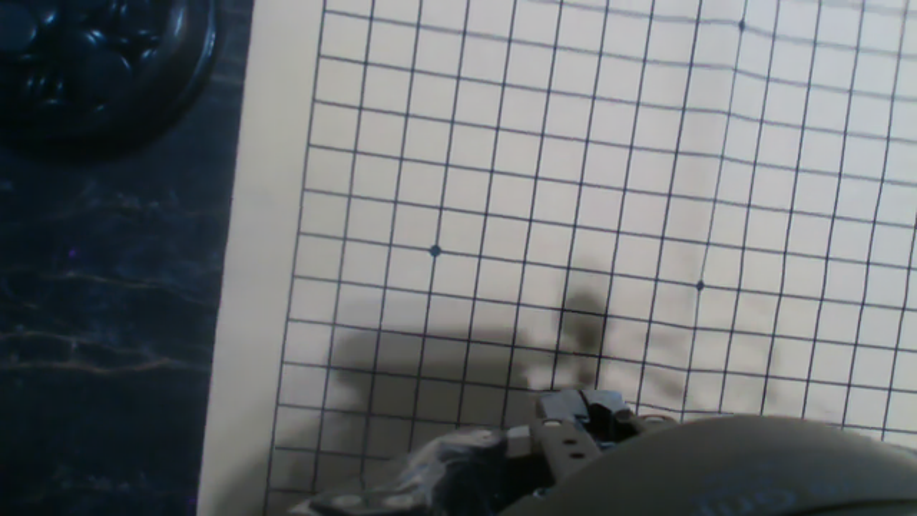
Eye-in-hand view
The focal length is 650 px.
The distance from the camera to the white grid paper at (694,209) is 13.6 in.
